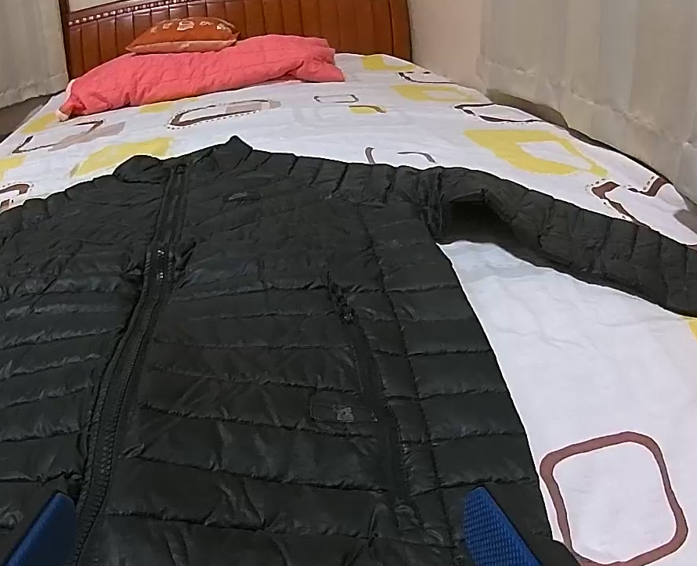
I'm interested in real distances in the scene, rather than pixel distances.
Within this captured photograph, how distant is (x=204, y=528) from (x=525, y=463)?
0.162 meters

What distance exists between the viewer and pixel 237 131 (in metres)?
0.865

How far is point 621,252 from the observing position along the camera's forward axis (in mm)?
429

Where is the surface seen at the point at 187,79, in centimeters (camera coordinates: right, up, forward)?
(-44.6, 62.0, 129.1)

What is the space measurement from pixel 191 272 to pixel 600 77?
809 mm

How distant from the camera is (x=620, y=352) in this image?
340 mm

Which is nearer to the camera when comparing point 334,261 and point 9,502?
point 9,502

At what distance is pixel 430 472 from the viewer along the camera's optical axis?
0.221 meters

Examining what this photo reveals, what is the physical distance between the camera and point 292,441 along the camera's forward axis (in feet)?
0.714

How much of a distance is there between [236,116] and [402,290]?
77.1 cm

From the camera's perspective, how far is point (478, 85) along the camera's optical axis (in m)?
1.288

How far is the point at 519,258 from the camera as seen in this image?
445 millimetres

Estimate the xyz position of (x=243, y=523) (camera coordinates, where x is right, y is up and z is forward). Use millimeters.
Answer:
(-40, -96, 174)

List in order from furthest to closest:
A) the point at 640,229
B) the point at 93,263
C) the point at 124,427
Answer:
the point at 640,229 → the point at 93,263 → the point at 124,427

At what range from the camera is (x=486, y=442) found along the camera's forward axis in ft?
0.781

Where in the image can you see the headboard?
(240,20)

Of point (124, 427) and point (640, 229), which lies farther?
point (640, 229)

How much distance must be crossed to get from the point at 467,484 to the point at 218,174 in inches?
18.85
